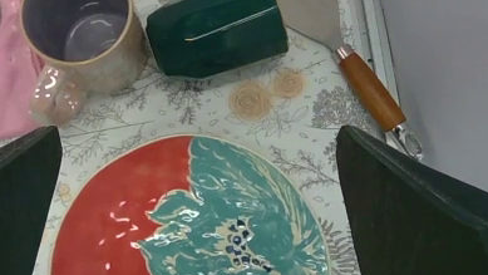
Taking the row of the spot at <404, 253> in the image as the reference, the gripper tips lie above it.
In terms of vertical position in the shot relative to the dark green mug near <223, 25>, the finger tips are further down.
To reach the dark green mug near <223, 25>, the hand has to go right.
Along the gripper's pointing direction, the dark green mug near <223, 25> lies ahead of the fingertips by 21.1 cm.
